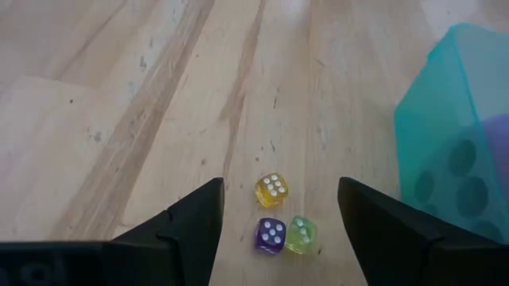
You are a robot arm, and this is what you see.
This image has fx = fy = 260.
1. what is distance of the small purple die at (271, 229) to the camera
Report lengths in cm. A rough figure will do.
12cm.
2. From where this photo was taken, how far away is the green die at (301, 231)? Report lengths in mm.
That's 129mm.
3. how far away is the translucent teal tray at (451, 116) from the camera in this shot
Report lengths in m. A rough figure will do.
0.13m.
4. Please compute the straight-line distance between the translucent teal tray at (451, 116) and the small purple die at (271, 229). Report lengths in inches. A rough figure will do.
About 4in.
